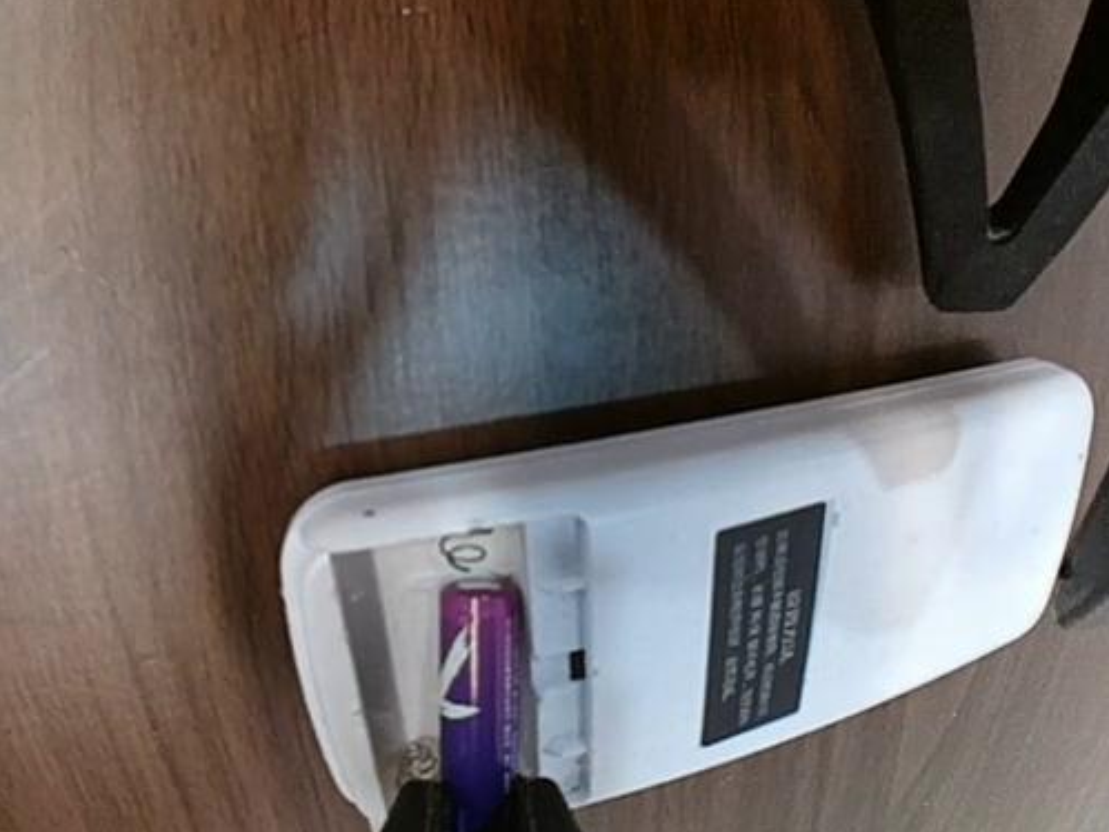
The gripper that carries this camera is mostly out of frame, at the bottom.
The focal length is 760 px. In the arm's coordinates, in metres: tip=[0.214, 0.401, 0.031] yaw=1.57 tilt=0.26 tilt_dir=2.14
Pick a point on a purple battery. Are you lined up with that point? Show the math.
Purple battery: at (483, 646)
Spot straight below the gripper: (478, 813)
Error right in the image: about 0.001 m
Error up in the image: about 0.029 m
Image right, in the arm's axes = (cos(yaw), sin(yaw)) = (cos(1.57), sin(1.57)) = (0.001, 1.000)
Image up, in the arm's axes = (-sin(yaw), cos(yaw)) = (-1.000, 0.001)
Move = error right * image right + error up * image up = 0.001 * (0.001, 1.000) + 0.029 * (-1.000, 0.001) = (-0.029, 0.001) m
New position = tip + move = (0.214, 0.401) + (-0.029, 0.001) = (0.185, 0.402) m
Distance to move = sqrt((-0.029)^2 + 0.001^2) = 0.029 m
Lined up (within 0.02 m)? 0.029 >= 0.02, so no
